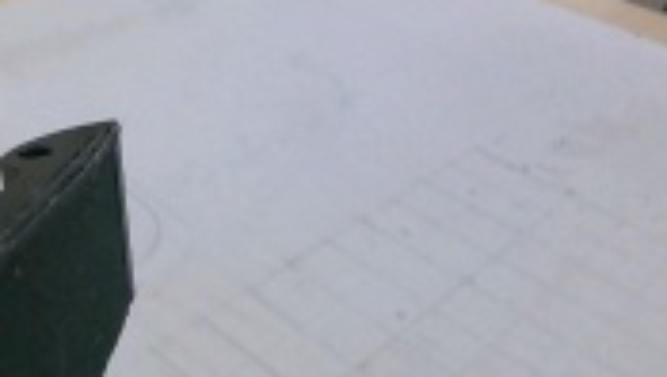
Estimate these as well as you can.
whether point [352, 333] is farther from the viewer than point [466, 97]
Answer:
No.
